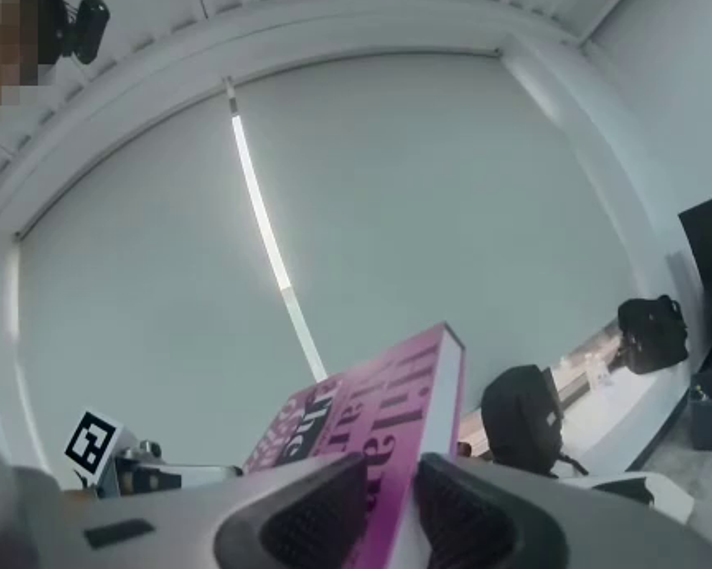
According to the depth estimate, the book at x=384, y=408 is 124 mm from the camera.
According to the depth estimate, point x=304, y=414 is 180 mm from the camera.
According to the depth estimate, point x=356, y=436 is 122 mm from the camera.
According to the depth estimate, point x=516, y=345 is 860 mm from the camera.
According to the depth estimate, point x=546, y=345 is 867 mm from the camera.
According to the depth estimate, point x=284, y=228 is 952 mm from the camera.
